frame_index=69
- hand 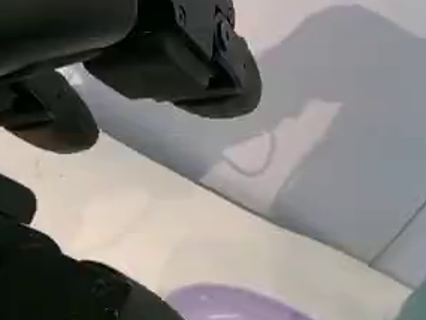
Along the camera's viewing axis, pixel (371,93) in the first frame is 0.551 m out.
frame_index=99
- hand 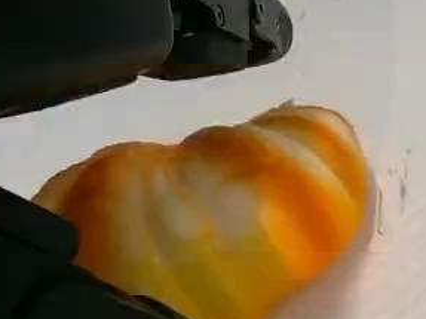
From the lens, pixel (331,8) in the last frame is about 0.282 m away.
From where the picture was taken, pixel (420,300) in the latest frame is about 0.134 m away.
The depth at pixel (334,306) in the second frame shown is 0.144 m.
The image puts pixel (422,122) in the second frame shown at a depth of 0.187 m.
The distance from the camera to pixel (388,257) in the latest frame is 0.149 m.
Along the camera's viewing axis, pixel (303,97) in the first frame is 0.549 m out.
